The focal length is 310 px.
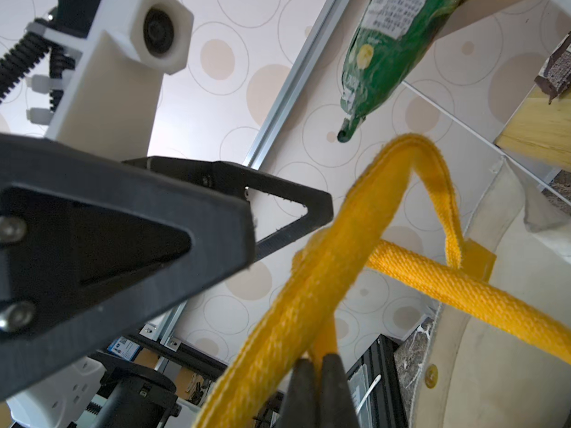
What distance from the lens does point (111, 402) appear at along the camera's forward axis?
36.6 centimetres

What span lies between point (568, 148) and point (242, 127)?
454mm

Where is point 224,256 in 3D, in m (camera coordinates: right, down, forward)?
(-0.015, 0.010, 0.082)

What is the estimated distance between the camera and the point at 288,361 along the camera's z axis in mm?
86

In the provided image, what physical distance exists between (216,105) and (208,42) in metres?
0.093

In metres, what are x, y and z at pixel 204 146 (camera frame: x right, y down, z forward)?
(-0.143, -0.117, 0.573)

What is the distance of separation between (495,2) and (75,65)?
0.166m

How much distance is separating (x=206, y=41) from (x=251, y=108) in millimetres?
119

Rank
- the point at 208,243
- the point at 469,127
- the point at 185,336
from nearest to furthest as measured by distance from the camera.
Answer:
the point at 208,243, the point at 469,127, the point at 185,336

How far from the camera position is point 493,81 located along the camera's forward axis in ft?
1.483

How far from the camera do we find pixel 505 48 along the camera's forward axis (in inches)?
17.02

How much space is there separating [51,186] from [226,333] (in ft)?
2.345

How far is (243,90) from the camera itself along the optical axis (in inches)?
20.58

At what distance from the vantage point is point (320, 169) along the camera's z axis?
557mm

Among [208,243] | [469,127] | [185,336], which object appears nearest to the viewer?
[208,243]

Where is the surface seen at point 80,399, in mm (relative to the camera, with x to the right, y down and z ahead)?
(-195, 166, 331)

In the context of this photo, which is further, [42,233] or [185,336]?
[185,336]

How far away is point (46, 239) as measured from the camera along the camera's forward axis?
0.316 ft

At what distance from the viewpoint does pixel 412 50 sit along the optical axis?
0.408 feet

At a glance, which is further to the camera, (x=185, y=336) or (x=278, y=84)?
(x=185, y=336)

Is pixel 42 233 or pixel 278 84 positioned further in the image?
pixel 278 84

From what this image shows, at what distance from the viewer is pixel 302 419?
0.070m

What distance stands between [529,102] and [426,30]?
294 mm
